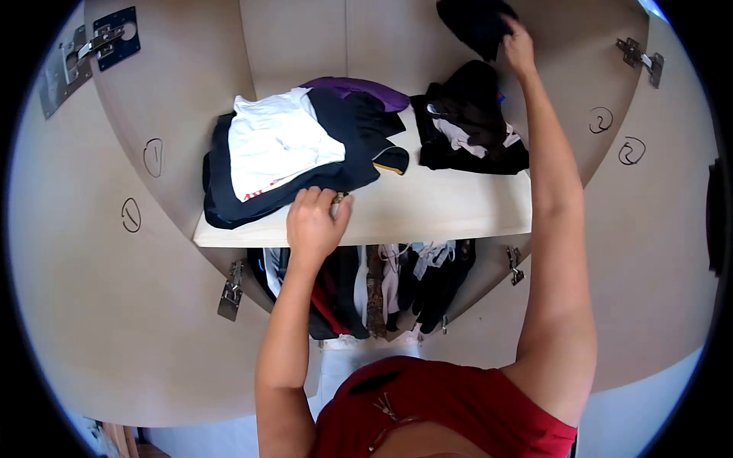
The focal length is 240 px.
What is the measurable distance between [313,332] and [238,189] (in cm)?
81.2

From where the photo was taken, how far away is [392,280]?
2.330 ft

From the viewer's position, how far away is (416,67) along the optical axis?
2.148 ft

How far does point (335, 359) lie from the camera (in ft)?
4.957

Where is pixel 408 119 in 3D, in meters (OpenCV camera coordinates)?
(0.120, -0.278, 0.627)

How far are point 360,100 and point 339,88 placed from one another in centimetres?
9.5

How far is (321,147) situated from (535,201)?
1.221 feet

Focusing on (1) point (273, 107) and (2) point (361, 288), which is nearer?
(1) point (273, 107)

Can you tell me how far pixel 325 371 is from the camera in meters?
1.448

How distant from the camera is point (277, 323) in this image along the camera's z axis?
1.018 feet

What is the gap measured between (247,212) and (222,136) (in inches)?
8.09

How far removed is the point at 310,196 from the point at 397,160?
0.221 m

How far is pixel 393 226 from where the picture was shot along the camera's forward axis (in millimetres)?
391

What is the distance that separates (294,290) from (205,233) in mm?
220

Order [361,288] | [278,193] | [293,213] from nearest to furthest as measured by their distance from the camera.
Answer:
[293,213]
[278,193]
[361,288]

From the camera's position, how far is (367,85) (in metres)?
0.634

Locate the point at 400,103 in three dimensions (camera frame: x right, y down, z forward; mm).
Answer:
(99, -343, 645)

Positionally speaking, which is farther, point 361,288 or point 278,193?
point 361,288

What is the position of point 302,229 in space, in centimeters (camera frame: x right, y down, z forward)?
(-9.5, 1.8, 33.4)

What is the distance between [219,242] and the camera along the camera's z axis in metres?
0.371

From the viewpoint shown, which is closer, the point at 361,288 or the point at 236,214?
the point at 236,214

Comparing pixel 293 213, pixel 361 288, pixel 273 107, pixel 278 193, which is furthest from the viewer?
pixel 361 288

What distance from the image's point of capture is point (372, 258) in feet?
2.228
